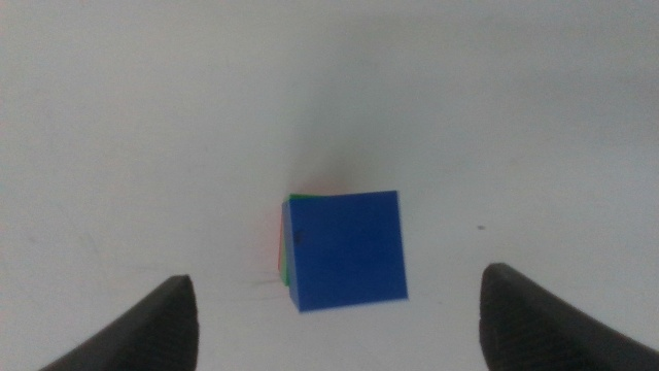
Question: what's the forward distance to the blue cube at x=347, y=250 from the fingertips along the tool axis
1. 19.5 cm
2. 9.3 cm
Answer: 2.

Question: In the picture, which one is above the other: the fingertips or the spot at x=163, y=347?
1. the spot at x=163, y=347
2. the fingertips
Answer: 2.

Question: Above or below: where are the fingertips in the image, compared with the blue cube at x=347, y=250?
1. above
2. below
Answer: 2.

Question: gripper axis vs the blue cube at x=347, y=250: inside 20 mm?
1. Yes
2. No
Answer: 2.

